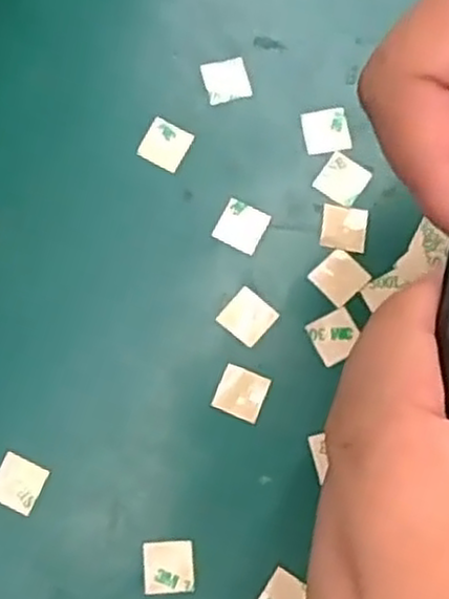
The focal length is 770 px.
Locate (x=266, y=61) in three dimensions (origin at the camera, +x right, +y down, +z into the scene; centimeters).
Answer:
(1.5, -8.5, 27.6)

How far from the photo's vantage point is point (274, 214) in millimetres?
264

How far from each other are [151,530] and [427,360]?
0.427 feet

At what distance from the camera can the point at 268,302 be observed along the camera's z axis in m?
0.257

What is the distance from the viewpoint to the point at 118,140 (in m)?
0.268

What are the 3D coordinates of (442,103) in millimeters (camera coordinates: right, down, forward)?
(43, -39, 157)

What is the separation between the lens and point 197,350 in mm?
253

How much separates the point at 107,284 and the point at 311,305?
0.069 meters

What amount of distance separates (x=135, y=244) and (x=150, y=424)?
0.061 meters

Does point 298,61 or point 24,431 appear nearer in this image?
point 24,431

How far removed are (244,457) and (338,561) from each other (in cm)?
11.2

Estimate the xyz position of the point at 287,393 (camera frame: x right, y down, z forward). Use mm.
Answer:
(21, 31, 250)

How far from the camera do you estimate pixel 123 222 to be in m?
0.262

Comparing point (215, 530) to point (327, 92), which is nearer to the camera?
point (215, 530)

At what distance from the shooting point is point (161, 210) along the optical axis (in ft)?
0.862

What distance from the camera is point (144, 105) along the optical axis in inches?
10.69

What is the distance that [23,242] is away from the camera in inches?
10.24

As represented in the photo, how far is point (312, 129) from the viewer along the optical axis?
270 mm

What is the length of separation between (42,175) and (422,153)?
0.147 meters

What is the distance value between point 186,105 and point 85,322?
85 mm
